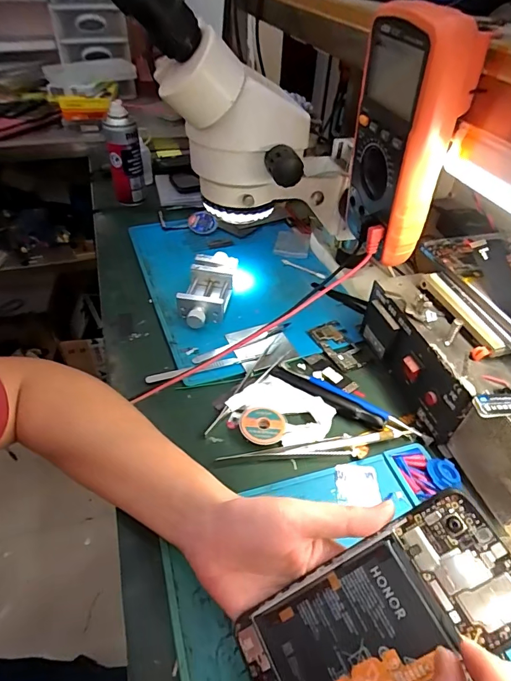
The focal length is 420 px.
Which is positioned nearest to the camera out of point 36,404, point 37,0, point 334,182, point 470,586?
point 470,586

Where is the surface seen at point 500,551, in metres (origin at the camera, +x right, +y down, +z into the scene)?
(0.130, 0.111, 0.220)

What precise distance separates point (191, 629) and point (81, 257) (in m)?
0.923

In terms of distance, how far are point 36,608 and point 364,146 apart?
1.120 meters

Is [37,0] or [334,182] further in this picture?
[37,0]

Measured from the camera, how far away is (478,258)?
42.7 centimetres

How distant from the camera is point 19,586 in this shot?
0.968 metres

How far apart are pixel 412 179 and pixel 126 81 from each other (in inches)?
32.92

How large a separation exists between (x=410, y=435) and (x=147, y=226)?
20.02 inches

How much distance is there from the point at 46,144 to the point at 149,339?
601mm

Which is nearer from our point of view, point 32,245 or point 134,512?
point 134,512

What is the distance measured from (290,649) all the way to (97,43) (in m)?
1.237

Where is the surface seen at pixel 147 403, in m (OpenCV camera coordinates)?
(-0.108, 0.063, 0.421)

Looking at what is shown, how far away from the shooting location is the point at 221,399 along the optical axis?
1.421 feet

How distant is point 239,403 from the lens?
0.422 metres

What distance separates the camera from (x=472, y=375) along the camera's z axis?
356 millimetres

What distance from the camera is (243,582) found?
0.265 meters

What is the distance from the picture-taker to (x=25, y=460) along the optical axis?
122.4 centimetres

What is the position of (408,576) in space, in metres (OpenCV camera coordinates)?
(0.085, 0.131, 0.232)

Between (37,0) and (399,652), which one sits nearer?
(399,652)

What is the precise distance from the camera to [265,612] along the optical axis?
0.839ft

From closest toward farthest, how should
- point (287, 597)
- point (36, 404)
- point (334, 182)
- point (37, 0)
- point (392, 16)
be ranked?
point (287, 597)
point (392, 16)
point (36, 404)
point (334, 182)
point (37, 0)

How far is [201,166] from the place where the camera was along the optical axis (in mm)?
449
